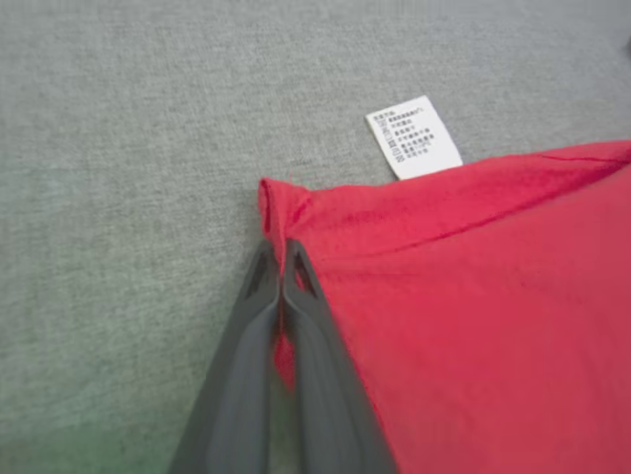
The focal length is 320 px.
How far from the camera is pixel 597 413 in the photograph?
11.5 cm

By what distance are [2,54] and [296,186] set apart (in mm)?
110

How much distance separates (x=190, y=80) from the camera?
0.108 metres

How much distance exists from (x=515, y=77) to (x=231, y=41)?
0.440 ft

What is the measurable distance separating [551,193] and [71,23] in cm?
20.4

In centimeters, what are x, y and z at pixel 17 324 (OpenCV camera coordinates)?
(-7.7, 2.3, 7.5)

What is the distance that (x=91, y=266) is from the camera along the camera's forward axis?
0.084 meters

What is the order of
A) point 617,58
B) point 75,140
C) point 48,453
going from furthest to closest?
point 617,58
point 75,140
point 48,453

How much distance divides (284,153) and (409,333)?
0.072 meters

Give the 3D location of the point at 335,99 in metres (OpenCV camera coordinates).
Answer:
(0.008, -0.053, 0.123)

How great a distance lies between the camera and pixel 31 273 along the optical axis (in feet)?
0.260

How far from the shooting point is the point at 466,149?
0.133 meters

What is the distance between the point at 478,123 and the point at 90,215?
15.0 cm

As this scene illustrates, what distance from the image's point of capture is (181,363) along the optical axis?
0.084m

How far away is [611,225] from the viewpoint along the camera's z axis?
0.146 meters

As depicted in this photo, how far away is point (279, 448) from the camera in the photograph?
8.5 cm

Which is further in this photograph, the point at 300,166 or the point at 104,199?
the point at 300,166

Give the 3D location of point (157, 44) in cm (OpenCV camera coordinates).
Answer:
(-5.8, -7.1, 11.0)

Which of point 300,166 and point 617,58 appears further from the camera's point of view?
point 617,58

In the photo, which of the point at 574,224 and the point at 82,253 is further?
the point at 574,224

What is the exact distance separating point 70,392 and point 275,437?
2.13 inches

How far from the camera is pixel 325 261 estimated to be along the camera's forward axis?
10.3cm

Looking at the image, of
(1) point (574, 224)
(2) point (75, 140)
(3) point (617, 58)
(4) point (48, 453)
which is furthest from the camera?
(3) point (617, 58)
